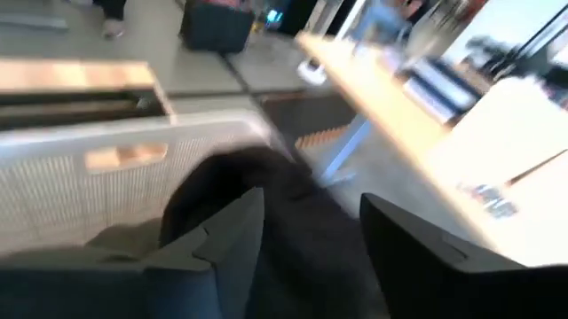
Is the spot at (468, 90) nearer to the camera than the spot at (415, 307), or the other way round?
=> The spot at (415, 307) is the nearer one.
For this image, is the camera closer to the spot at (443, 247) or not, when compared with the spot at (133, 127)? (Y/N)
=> Y
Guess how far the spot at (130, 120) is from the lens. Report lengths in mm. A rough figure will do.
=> I'd say 535 mm.
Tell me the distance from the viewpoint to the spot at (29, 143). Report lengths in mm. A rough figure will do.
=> I'd say 236 mm.
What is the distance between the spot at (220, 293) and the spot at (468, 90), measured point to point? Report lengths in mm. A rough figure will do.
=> 1210 mm or so.
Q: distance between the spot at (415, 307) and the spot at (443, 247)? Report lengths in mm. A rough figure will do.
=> Just about 17 mm.
